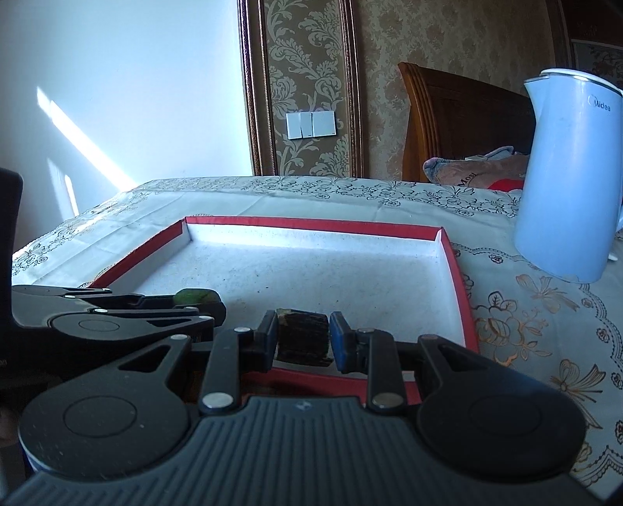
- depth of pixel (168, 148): 860mm
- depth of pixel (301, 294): 256mm
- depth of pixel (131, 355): 71mm
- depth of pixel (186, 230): 362mm
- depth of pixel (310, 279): 274mm
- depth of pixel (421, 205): 427mm
